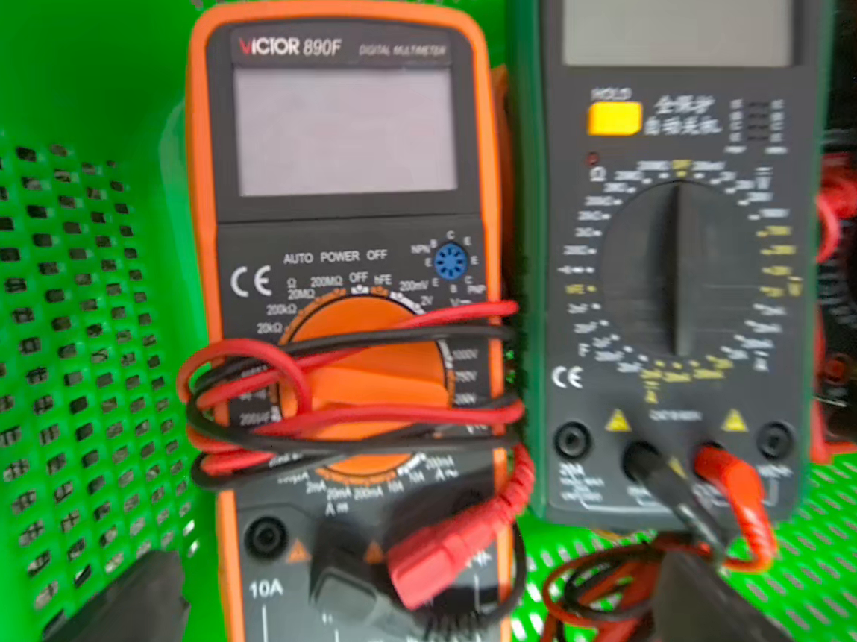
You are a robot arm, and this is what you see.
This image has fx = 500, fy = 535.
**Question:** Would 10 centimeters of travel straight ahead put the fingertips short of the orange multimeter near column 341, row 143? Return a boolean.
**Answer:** False

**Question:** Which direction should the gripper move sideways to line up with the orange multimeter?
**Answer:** Left.

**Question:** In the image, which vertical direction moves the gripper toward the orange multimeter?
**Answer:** Up.

